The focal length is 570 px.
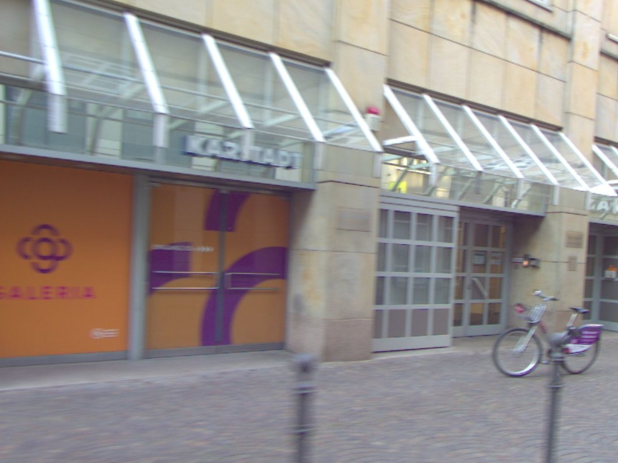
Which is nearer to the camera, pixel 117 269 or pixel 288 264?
pixel 117 269

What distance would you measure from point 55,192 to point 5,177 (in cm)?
52

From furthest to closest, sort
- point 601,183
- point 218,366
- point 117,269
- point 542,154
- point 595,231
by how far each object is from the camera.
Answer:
point 595,231 → point 601,183 → point 542,154 → point 117,269 → point 218,366

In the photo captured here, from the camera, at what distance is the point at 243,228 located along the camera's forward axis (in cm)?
824

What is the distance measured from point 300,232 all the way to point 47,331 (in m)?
3.43

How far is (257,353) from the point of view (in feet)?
26.1

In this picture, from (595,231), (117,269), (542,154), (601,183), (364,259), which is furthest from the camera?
(595,231)

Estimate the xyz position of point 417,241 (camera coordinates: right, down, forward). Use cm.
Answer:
(177, 15, 928)

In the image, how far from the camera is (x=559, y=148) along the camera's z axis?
10572 mm

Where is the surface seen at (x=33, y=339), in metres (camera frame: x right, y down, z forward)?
(-3.20, 1.22, 6.75)

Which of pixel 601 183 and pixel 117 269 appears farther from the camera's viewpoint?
pixel 601 183

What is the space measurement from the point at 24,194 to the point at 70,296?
1.24 meters

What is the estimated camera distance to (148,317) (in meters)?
7.50

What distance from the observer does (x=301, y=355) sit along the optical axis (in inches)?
305

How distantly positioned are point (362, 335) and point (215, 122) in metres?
3.76

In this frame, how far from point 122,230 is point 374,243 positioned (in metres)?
3.64

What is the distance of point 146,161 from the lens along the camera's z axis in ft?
22.1

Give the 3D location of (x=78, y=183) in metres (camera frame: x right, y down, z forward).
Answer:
(-2.74, -0.55, 7.02)

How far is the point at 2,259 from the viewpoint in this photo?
21.6ft

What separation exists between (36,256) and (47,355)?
1.13 meters

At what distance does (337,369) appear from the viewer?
7.47 meters

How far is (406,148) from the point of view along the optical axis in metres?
8.76

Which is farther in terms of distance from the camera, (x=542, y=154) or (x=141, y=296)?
(x=542, y=154)
